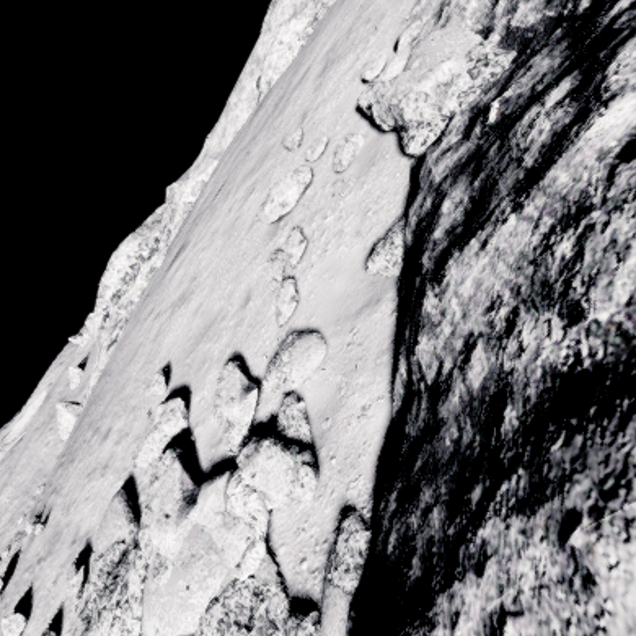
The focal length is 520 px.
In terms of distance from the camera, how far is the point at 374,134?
25.9 ft

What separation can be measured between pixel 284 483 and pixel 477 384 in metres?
2.78

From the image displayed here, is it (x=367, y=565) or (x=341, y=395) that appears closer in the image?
(x=367, y=565)

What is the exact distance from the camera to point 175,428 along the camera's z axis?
828 cm

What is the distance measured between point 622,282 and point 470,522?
5.04ft

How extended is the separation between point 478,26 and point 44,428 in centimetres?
8281

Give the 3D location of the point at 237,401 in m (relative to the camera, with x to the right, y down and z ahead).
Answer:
(-1.08, 1.04, 6.91)

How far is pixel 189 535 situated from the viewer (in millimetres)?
6368

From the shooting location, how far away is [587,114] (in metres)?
3.35

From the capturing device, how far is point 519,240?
3519 millimetres

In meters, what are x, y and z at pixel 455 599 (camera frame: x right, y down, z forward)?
(0.71, 1.47, 3.18)

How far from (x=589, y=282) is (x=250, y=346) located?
561 cm

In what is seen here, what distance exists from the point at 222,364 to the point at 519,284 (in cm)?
567

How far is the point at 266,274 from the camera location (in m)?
8.08

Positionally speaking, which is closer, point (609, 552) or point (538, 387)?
point (609, 552)

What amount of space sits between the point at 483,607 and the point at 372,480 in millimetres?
2366

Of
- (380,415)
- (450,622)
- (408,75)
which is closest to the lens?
(450,622)

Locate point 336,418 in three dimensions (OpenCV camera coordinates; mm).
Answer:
(162, 1040, 5965)

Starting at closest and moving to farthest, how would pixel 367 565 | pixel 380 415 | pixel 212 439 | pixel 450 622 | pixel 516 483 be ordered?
pixel 516 483 < pixel 450 622 < pixel 367 565 < pixel 380 415 < pixel 212 439

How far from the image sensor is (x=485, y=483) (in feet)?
10.5

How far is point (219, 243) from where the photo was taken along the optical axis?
11085 mm

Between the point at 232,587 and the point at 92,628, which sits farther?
the point at 92,628

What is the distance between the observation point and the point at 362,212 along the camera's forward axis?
23.7 ft
